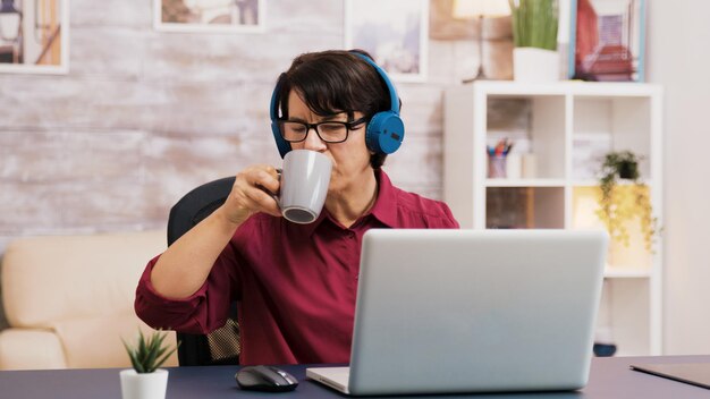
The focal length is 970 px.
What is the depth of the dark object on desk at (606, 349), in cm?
361.1
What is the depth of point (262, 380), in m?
1.38
